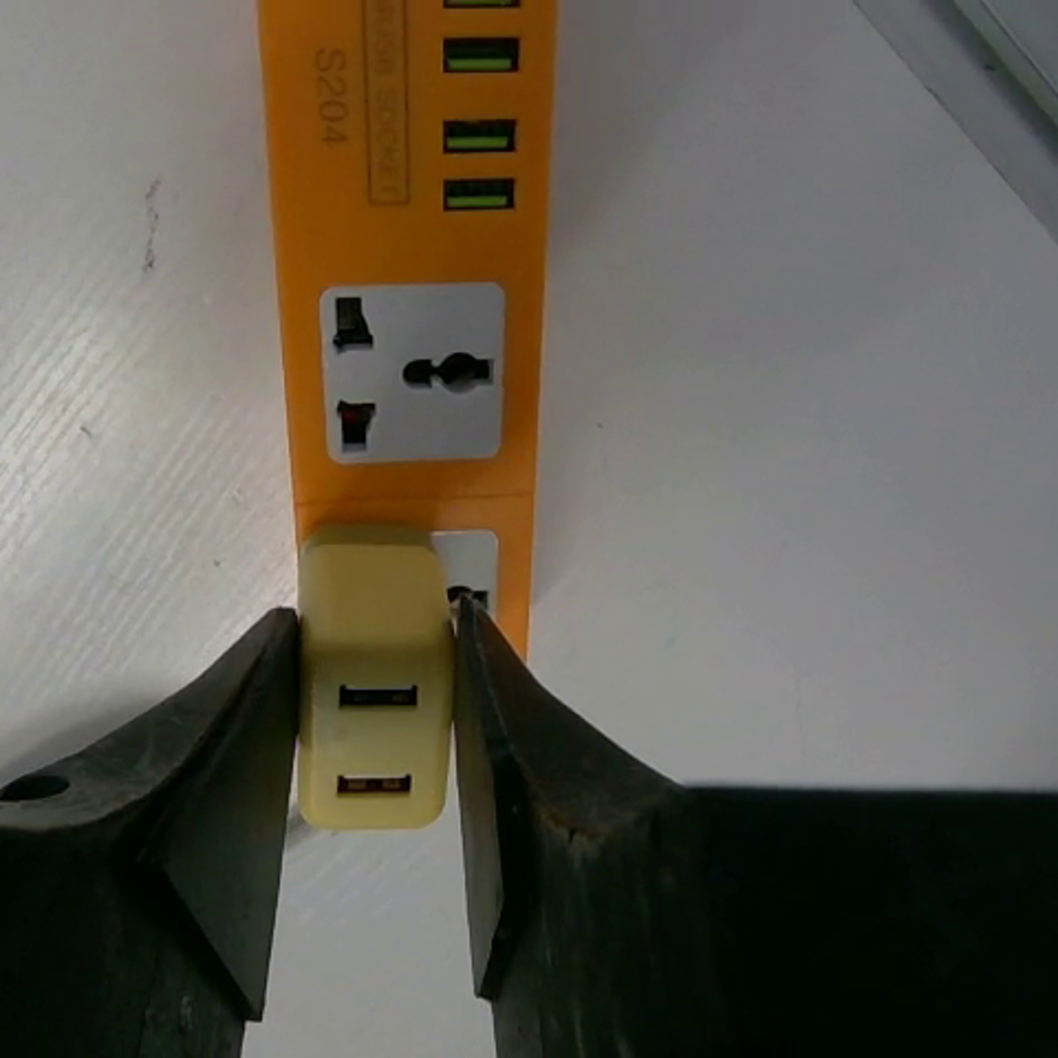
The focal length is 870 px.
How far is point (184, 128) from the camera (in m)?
0.163
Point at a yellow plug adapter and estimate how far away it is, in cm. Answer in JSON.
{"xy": [378, 629], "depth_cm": 13.7}
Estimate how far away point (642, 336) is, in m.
0.189
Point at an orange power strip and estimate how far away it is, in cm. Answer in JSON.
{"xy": [406, 104], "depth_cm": 13.1}
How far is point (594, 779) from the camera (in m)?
0.078
